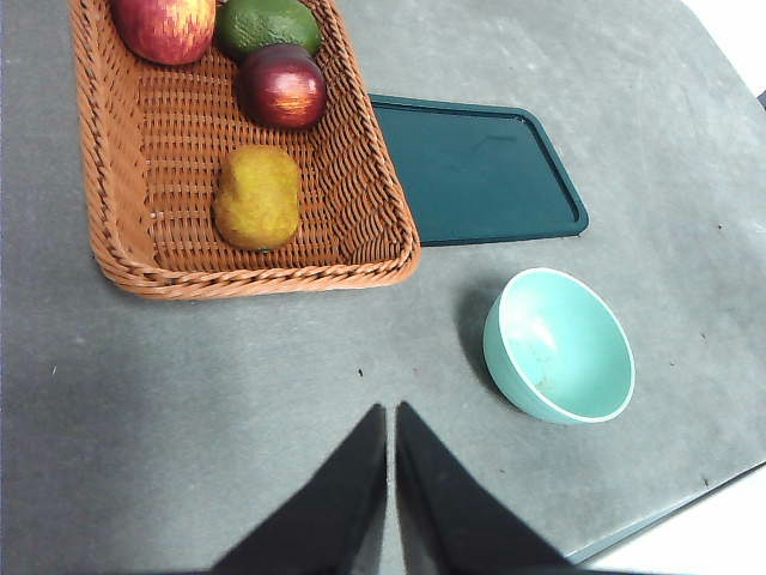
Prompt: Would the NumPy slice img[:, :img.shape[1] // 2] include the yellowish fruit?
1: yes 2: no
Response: 1

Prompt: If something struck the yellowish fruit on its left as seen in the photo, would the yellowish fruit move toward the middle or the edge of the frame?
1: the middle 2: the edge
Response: 1

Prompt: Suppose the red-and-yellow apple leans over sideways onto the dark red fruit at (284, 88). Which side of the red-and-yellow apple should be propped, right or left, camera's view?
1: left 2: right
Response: 2

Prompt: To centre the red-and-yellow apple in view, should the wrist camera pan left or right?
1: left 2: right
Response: 1

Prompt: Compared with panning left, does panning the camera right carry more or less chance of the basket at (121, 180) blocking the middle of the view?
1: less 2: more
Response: 1

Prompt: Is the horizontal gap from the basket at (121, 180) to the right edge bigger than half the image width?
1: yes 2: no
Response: 1

